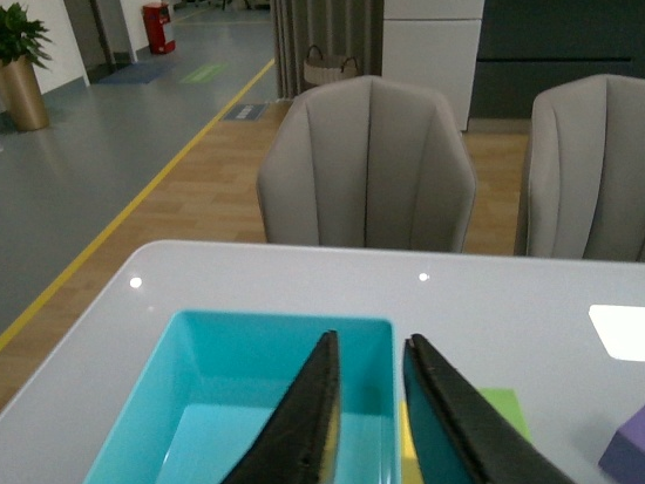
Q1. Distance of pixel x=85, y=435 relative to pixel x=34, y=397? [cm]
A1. 9.8cm.

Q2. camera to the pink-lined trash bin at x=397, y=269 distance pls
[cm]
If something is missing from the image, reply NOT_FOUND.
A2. NOT_FOUND

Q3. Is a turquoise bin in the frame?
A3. Yes.

